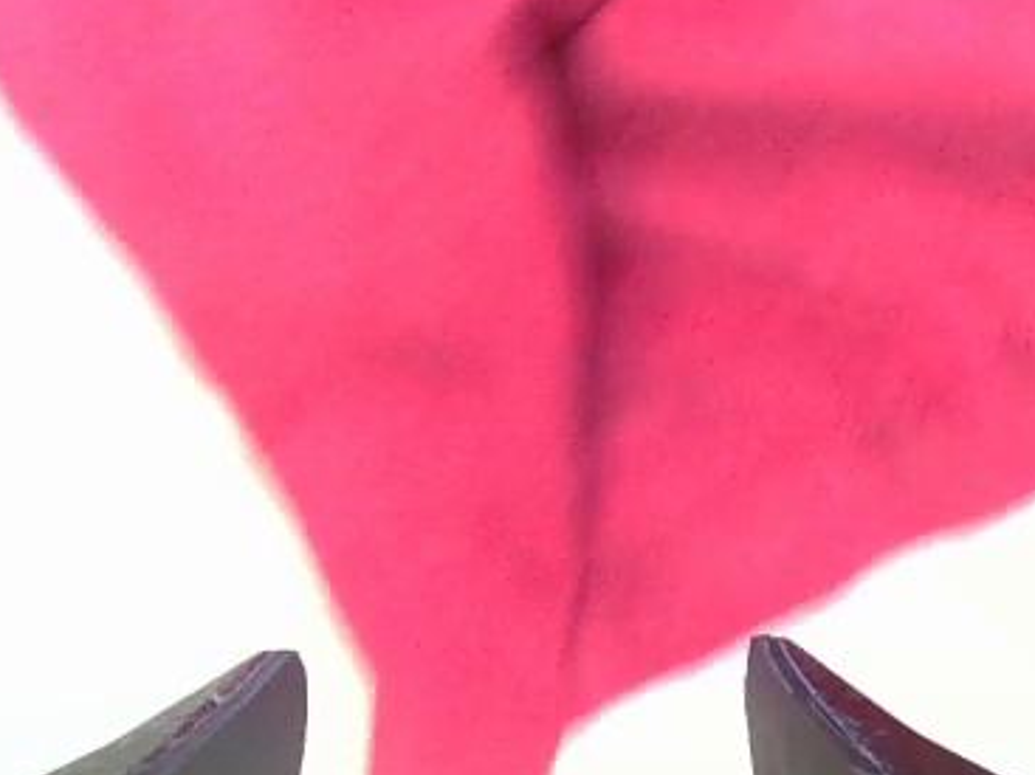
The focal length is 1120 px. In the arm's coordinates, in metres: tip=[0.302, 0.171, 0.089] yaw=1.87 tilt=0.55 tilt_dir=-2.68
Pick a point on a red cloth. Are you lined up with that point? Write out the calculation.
Red cloth: pixel (658, 229)
Where the gripper would land: (565, 519)
Offset right in the image ≈ 0.017 m
Offset up in the image ≈ 0.051 m
Image right, in the arm's axes = (cos(yaw), sin(yaw)) = (cos(1.87), sin(1.87)) = (-0.295, 0.956)
Image up, in the arm's axes = (-sin(yaw), cos(yaw)) = (-0.956, -0.295)
Move = offset right * image right + offset up * image up = 0.017 * (-0.295, 0.956) + 0.051 * (-0.956, -0.295) = (-0.054, 0.001) m
Target = tip + move = (0.302, 0.171) + (-0.054, 0.001) = (0.248, 0.172) m
Distance to move = sqrt((-0.054)^2 + 0.001^2) = 0.054 m
Lined up (within 0.02 m)? 0.054 >= 0.02, so no
